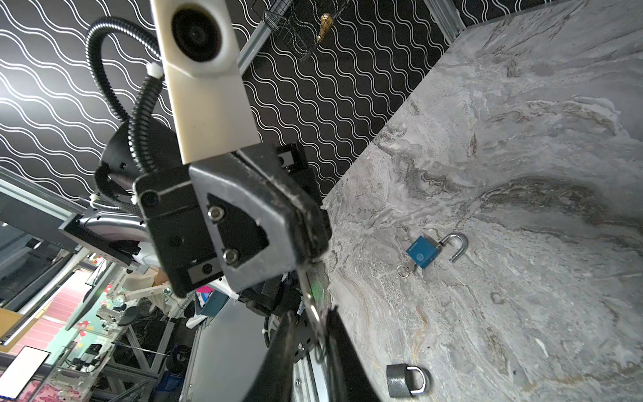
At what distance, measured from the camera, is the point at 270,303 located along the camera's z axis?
1.376 ft

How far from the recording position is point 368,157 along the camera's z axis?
0.631 metres

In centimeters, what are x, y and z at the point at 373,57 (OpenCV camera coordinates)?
(14.6, -38.3, 64.4)

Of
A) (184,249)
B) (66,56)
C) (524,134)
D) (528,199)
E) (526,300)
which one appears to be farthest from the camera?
(66,56)

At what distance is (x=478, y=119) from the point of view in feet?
1.390

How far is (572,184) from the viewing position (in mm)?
278

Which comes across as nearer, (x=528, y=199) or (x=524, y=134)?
(x=528, y=199)

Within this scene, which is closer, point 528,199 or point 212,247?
point 212,247

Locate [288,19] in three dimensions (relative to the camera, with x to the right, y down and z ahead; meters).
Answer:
(-0.083, -0.419, 0.544)

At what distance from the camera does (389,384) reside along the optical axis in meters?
0.297

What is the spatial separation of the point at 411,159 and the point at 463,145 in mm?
103

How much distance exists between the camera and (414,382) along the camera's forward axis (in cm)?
28.9

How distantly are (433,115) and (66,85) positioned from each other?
32.27 inches

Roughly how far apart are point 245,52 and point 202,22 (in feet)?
1.662

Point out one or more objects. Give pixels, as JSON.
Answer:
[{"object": "thin metal key", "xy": [314, 309]}]

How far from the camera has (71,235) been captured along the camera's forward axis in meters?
0.300

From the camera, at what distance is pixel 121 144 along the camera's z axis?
0.157m

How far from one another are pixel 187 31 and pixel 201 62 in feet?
0.041
